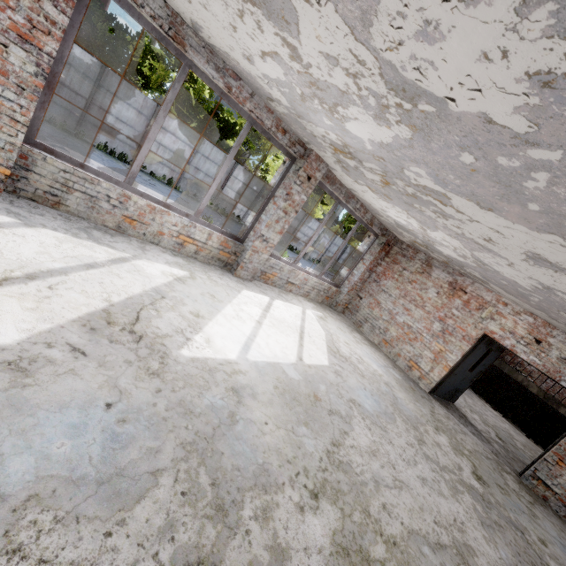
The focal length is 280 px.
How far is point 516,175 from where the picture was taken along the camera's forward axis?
2.30 metres

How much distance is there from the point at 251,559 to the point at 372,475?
2.00m

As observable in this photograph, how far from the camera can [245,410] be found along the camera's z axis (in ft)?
9.75

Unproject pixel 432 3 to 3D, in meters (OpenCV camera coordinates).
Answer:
(0.77, -1.43, 1.45)

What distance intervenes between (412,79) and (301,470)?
3439mm

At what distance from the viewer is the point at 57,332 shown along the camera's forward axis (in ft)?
7.93

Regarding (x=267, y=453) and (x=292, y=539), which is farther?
(x=267, y=453)

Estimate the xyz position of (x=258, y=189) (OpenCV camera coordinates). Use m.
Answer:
(-1.93, -7.40, 22.44)

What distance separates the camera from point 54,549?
1.37 meters

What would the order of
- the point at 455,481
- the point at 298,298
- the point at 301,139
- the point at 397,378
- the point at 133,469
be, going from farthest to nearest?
the point at 298,298, the point at 397,378, the point at 301,139, the point at 455,481, the point at 133,469

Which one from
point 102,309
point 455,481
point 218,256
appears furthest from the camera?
point 218,256

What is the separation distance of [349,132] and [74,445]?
420 cm

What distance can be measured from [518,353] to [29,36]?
33.6 feet

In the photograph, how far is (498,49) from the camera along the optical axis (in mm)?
1452

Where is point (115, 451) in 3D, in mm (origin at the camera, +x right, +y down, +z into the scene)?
(-1125, 1131, 1900)

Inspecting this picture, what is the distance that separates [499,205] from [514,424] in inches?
522

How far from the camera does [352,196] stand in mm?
7461

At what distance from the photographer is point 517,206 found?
2738 mm

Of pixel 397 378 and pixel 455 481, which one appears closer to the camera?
pixel 455 481

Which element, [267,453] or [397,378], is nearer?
[267,453]

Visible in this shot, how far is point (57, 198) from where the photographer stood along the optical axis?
4.15m

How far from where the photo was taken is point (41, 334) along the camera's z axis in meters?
2.31

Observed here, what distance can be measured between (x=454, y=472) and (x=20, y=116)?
7917 millimetres
